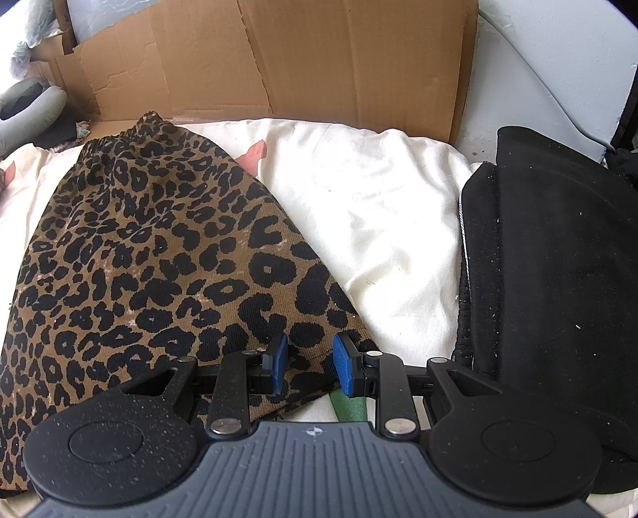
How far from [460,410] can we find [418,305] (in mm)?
127

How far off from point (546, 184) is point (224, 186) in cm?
29.1

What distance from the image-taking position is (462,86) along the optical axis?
23.5cm

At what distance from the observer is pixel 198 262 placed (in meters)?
0.203

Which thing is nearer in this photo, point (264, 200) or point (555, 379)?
point (555, 379)

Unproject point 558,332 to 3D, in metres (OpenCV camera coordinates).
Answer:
(0.154, 0.039, 0.139)

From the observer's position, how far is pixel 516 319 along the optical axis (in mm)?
149

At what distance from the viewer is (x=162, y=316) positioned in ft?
0.588

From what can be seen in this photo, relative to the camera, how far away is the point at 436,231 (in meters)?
0.208

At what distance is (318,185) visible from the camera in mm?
257

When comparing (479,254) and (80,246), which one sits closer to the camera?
(479,254)

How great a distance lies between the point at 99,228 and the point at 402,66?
0.341 metres

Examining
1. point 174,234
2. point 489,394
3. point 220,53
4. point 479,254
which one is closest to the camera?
point 489,394

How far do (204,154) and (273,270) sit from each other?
18.4cm

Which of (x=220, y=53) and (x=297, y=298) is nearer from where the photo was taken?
(x=297, y=298)

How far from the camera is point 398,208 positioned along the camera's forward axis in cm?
22.8

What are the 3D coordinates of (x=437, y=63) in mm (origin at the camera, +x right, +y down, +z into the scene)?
(117, -201, 219)

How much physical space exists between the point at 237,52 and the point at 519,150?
13.65 inches

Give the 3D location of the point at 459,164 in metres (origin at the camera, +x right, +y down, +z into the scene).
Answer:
(0.141, -0.106, 0.257)

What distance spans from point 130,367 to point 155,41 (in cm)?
48.6

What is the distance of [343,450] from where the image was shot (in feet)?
0.171

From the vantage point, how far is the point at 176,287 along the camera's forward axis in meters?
0.193

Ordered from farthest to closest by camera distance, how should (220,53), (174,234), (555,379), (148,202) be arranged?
(220,53) > (148,202) > (174,234) > (555,379)
